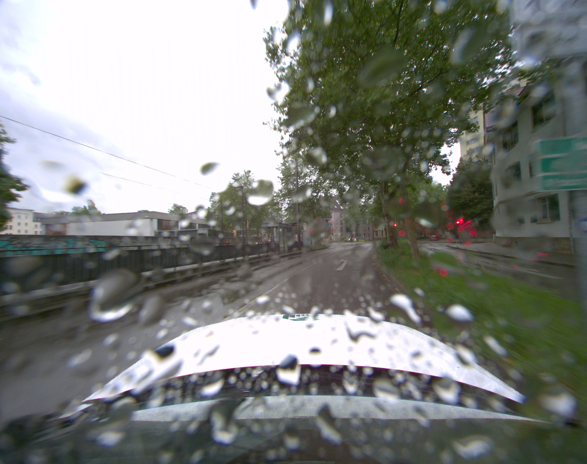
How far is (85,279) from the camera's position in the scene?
600 centimetres

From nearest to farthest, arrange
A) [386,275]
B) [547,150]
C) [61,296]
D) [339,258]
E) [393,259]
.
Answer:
[547,150] → [61,296] → [386,275] → [393,259] → [339,258]

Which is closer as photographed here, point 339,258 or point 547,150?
point 547,150

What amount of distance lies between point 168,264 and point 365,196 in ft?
109

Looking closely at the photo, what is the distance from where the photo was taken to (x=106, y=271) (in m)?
6.06

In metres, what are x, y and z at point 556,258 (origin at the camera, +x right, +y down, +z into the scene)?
(11.68, 1.22, 9.91)

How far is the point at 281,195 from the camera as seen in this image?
33657 millimetres

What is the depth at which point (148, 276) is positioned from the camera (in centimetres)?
719

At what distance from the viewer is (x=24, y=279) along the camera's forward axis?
14.9 ft

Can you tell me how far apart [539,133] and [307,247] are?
74.1 ft

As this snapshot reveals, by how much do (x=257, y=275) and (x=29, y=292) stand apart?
5379 millimetres

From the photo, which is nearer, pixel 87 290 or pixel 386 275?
pixel 87 290

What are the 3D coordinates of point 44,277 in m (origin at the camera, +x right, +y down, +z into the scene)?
(-5.57, 1.01, 4.83)

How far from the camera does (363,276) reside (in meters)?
7.19

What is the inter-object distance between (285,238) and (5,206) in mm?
21288

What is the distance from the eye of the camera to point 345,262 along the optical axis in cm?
1121

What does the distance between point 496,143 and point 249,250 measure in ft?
41.9

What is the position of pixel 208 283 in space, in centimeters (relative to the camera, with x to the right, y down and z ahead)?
(-411, 242, 1012)

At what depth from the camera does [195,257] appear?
9432mm

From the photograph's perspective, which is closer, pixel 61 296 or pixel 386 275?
pixel 61 296

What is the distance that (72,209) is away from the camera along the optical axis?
42875 millimetres

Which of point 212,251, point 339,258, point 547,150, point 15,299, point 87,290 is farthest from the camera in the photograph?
point 339,258

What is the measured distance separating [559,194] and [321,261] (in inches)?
556
